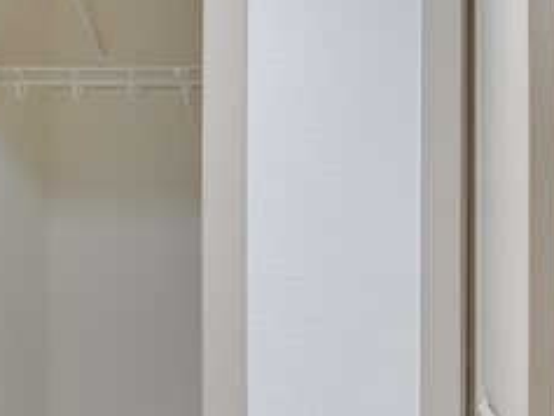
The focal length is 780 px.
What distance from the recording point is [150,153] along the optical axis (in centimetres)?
276

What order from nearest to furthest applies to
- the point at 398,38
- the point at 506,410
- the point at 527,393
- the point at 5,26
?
the point at 527,393 → the point at 506,410 → the point at 398,38 → the point at 5,26

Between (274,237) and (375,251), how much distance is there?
0.17 metres

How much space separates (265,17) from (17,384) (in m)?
1.71

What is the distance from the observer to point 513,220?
0.93 m

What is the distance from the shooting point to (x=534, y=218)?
82 centimetres

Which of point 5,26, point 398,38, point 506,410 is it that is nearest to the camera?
point 506,410

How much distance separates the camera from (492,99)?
1113mm

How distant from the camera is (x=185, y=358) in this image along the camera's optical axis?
2.72m

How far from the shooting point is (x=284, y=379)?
4.40 feet

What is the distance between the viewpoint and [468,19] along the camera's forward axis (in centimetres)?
128

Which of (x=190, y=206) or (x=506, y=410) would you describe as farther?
(x=190, y=206)

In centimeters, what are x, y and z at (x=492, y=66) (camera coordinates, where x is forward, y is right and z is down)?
(111, 31, -21)

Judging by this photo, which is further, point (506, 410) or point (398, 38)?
point (398, 38)

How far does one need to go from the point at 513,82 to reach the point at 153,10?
2.01m

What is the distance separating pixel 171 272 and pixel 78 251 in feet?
1.04

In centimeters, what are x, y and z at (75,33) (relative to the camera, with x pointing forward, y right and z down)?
(280, -63, -56)

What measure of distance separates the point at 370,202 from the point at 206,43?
377 mm

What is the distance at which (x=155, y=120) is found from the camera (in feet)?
9.03

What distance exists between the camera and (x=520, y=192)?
2.88 ft

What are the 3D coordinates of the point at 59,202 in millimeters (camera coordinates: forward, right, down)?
(2823, -692, -13)

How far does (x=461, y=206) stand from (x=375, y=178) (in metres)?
0.16
